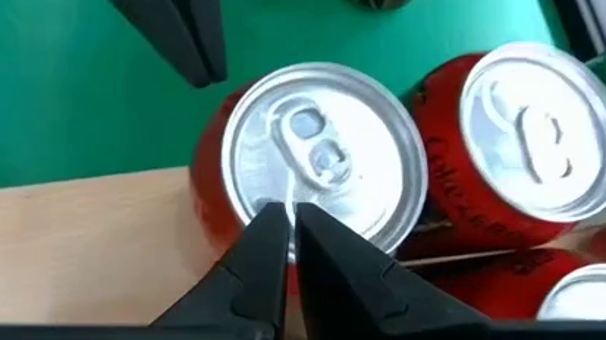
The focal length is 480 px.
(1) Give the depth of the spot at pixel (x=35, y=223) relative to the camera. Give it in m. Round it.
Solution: 0.21
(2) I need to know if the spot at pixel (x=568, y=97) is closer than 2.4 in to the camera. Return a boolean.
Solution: False
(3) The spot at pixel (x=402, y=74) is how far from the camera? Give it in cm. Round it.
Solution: 34
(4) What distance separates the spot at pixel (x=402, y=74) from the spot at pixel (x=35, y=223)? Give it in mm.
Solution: 249
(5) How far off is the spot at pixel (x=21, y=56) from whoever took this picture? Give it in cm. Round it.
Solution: 26
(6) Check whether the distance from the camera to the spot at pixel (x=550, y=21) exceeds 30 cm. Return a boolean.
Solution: True
